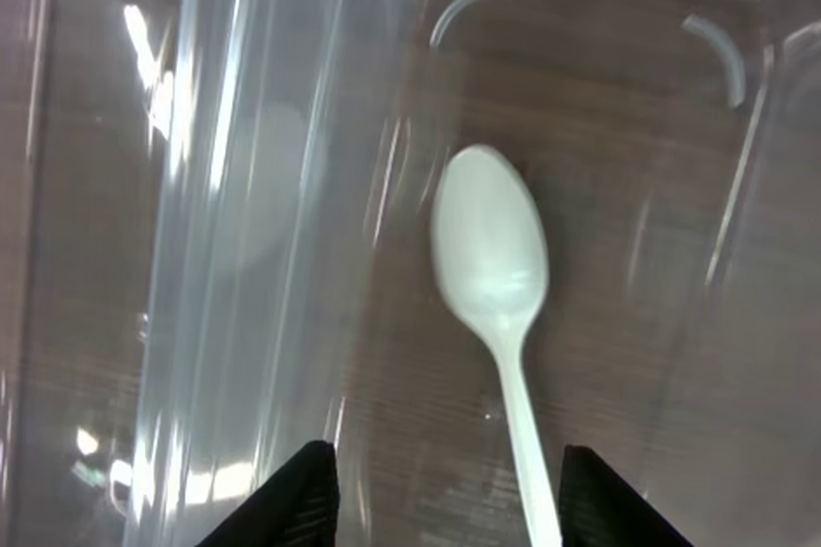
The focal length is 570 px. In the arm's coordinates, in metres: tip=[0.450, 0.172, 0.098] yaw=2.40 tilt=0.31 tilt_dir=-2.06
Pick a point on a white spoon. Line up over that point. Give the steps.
White spoon: pixel (489, 238)
Spot straight below the gripper: (472, 326)
Gap right in the image ≈ 0.006 m
Gap up in the image ≈ 0.029 m
Image right, in the arm's axes = (cos(yaw), sin(yaw)) = (cos(2.40), sin(2.40)) = (-0.737, 0.675)
Image up, in the arm's axes = (-sin(yaw), cos(yaw)) = (-0.675, -0.737)
Move = gap right × image right + gap up × image up = 0.006 × (-0.737, 0.675) + 0.029 × (-0.675, -0.737) = (-0.024, -0.017) m
New position = tip + move = (0.450, 0.172) + (-0.024, -0.017) = (0.426, 0.155) m
Distance to move = √((-0.024)² + (-0.017)²) = 0.029 m
Lined up before moving (within 0.02 m)? 0.029 ≥ 0.02, so no
